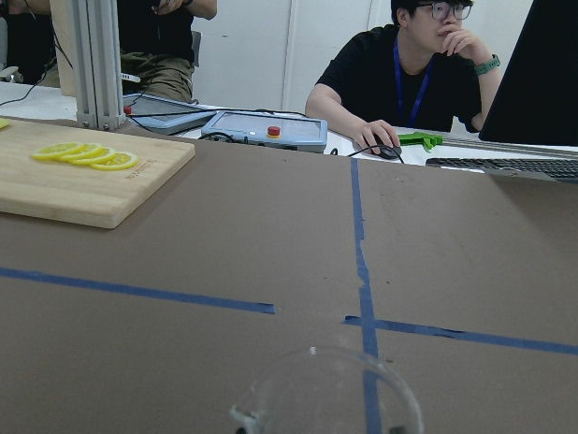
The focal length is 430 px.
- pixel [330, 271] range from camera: 38 centimeters.
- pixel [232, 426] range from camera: 24 centimeters.
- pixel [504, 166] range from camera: 100 centimeters.
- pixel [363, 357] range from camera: 29 centimeters.
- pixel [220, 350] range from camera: 29 centimeters.
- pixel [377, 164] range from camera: 66 centimeters.
